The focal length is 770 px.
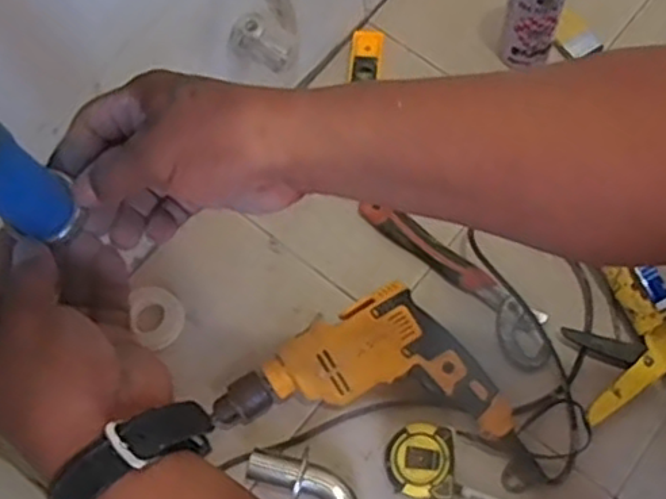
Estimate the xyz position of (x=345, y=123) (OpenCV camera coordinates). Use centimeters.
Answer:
(0.8, -6.0, 36.6)

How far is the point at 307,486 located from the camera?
2.500 ft

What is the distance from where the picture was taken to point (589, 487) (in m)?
0.767

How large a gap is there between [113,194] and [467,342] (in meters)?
0.525

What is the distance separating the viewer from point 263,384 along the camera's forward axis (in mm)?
799

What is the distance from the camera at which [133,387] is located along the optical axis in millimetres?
369

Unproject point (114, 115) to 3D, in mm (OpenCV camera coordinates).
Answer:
(-111, -69, 413)

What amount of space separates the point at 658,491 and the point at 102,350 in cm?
62.4

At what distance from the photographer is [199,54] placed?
2.433 ft

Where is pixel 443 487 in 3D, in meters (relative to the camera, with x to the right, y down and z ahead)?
(0.113, 0.237, 0.759)

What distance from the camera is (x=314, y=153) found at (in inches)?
14.55

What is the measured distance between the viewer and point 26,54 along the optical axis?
1.919 feet

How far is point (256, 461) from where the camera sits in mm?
780

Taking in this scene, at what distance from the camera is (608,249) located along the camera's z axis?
350 millimetres
